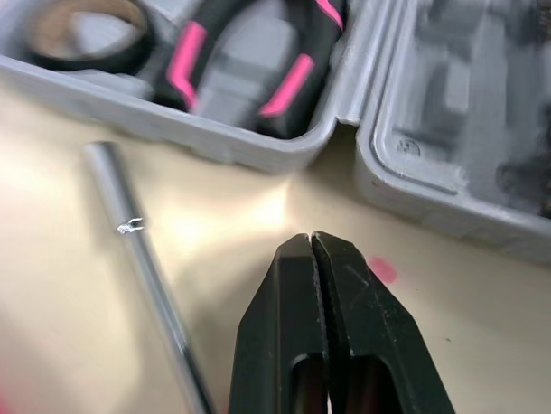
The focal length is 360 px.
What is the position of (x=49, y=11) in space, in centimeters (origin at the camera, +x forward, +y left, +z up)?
(12.2, 7.8, 6.7)

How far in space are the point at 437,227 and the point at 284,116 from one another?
0.186 ft

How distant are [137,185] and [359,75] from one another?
78mm

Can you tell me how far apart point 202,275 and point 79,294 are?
0.034 meters

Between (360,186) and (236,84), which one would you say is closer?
(360,186)

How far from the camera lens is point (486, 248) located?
0.353 ft

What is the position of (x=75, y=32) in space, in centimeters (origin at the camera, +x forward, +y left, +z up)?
(12.1, 6.9, 6.0)

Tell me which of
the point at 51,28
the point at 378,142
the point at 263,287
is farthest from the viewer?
the point at 51,28

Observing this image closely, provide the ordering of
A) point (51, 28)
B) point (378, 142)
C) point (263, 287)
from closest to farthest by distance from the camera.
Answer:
1. point (263, 287)
2. point (378, 142)
3. point (51, 28)

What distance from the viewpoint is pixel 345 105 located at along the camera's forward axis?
0.346ft

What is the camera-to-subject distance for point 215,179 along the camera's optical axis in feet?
0.377

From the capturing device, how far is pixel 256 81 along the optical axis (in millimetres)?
127

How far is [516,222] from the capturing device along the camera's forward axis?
92 millimetres

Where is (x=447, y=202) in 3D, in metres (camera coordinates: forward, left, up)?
(0.094, -0.046, 0.001)

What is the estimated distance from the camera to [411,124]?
0.122m

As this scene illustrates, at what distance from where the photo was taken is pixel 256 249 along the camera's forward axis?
10.6 centimetres

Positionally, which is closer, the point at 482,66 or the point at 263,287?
the point at 263,287

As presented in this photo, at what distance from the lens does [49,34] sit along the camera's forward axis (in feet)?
0.388

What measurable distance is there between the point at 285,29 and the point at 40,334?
0.418ft

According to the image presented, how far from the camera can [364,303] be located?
64 mm

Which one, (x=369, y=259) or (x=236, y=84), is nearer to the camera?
(x=369, y=259)

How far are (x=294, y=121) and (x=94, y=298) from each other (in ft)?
0.247

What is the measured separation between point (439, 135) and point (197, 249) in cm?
8.9
